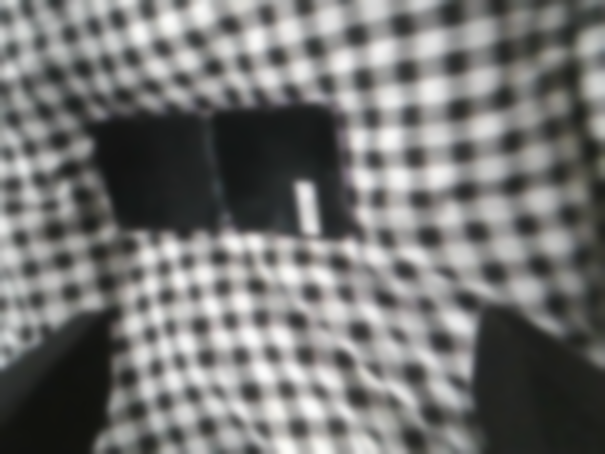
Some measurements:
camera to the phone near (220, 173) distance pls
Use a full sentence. The distance between the camera and the phone near (220, 173) comes out to 32.3 cm.
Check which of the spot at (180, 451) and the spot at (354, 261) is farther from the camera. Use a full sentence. Of the two, the spot at (180, 451) and the spot at (354, 261), the farther is the spot at (180, 451).
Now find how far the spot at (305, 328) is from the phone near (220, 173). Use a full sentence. Taking depth into account, the phone near (220, 173) and the spot at (305, 328) are 9.9 cm apart.
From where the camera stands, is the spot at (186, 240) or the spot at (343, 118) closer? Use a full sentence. Between the spot at (343, 118) and the spot at (186, 240), the nearer to the camera turns out to be the spot at (343, 118).
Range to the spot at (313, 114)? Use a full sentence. The distance between the lens and the spot at (313, 114) is 28.1 cm.
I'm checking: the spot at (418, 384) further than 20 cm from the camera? yep
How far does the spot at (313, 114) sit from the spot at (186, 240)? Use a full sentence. Going straight from the spot at (186, 240) to the spot at (313, 114) covers 12.4 cm.
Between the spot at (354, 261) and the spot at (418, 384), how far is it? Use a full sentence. Measured in 3D, the distance from the spot at (418, 384) to the spot at (354, 261) is 6.7 cm.
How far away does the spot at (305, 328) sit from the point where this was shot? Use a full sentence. Relative to the camera, the spot at (305, 328) sits at a depth of 30.5 cm.
